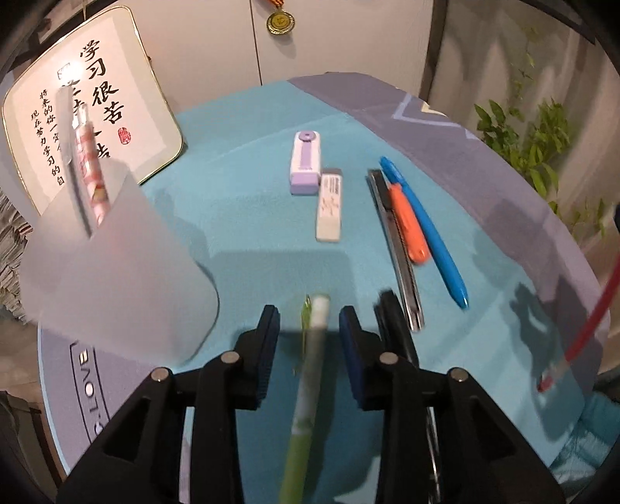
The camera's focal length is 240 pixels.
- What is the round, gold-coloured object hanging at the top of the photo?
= A medal
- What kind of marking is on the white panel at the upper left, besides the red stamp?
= Black Chinese characters
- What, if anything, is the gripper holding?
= The gripper isn't holding anything; its jaws are open.
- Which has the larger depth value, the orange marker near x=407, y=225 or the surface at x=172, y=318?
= orange marker near x=407, y=225
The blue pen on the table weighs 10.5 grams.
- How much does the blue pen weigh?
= The blue pen weighs 10.5 grams.
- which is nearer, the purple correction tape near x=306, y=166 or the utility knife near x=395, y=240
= utility knife
